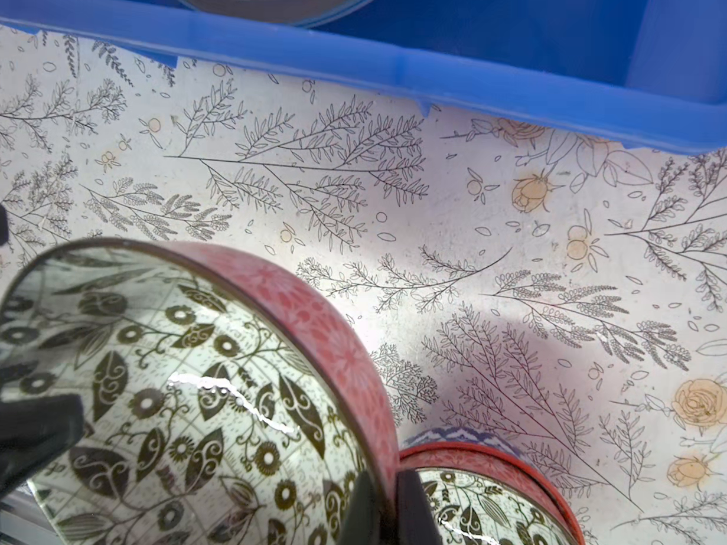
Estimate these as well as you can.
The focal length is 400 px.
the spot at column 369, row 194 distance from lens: 235 mm
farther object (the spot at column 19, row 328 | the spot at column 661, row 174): the spot at column 661, row 174
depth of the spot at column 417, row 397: 249 mm
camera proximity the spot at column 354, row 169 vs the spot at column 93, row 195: the spot at column 354, row 169
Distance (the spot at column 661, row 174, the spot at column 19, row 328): 262 mm
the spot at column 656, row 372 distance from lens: 210 mm
